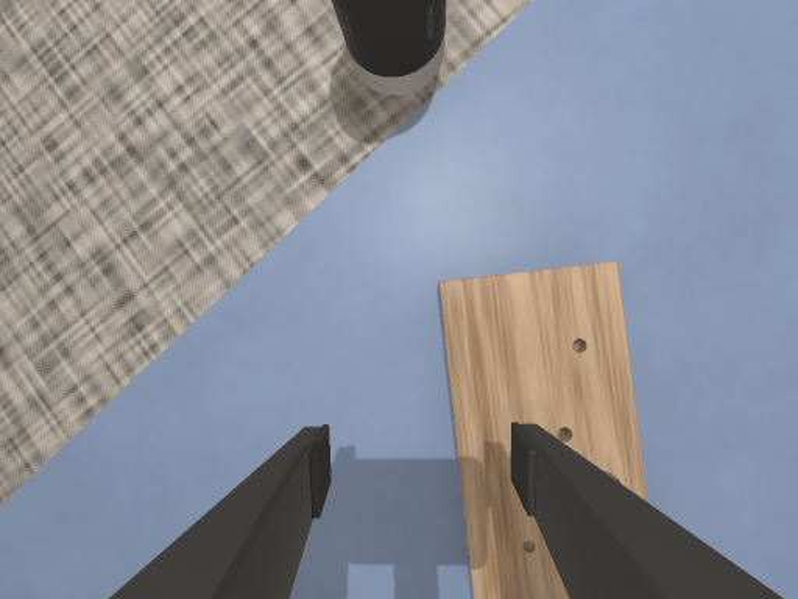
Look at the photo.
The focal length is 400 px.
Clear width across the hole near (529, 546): 0.005 m
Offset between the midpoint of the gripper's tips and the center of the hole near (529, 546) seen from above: 0.073 m
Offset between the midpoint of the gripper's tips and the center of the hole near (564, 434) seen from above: 0.060 m
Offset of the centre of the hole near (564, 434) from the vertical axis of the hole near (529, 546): 0.050 m
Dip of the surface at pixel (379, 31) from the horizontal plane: 90 deg
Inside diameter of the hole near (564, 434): 0.006 m
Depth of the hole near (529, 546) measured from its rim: 0.004 m
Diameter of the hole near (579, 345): 0.006 m
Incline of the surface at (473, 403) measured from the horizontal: 0 deg
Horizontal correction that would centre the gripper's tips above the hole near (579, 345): 0.070 m
